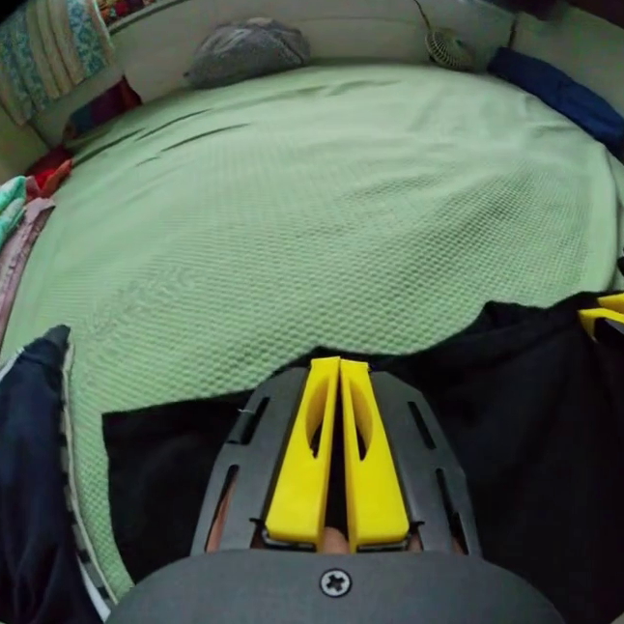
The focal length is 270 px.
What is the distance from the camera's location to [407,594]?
3.1 cm

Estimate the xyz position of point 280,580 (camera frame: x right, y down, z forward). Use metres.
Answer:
(-0.008, 0.052, 0.036)

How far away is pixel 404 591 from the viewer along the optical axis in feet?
0.104

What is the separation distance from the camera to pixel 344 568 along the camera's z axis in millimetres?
38

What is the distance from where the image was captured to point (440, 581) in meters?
0.032

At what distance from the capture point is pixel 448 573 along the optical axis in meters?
0.033

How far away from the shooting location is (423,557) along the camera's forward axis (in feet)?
0.124

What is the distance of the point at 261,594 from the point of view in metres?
0.033

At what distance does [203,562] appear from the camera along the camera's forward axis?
0.129ft

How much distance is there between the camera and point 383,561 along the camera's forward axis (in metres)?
0.038
